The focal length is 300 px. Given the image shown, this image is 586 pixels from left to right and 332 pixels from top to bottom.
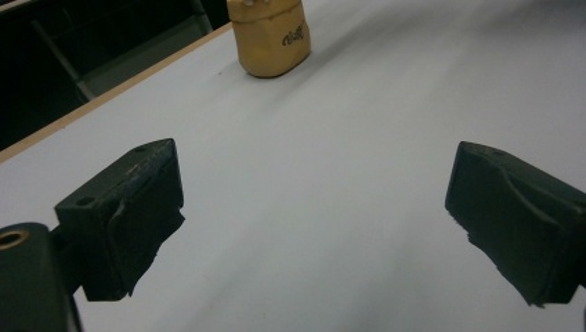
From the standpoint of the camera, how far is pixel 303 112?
26.3 cm

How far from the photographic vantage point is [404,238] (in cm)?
15.6

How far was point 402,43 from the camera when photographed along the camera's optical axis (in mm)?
315

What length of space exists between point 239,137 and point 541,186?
21.9 centimetres

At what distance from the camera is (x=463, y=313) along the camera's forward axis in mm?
125

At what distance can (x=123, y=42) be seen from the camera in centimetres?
159.3

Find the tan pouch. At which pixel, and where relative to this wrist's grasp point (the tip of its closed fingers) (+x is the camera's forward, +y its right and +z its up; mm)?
[271, 36], offset (183, -31, 129)

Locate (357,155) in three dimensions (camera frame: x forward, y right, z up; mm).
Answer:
(210, 45, 7)

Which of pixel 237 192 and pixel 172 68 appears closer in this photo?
pixel 237 192

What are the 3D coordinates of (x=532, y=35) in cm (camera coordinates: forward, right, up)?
(26.9, 21.7, 11.8)

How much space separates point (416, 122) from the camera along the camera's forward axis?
220mm

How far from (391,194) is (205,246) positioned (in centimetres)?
11.7

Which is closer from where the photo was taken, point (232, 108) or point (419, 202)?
point (419, 202)

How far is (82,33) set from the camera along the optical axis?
1.455 m

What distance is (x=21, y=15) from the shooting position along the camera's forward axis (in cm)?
84.6

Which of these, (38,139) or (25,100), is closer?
(38,139)

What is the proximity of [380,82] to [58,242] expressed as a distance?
0.851 feet

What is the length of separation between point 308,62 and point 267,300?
0.853 feet
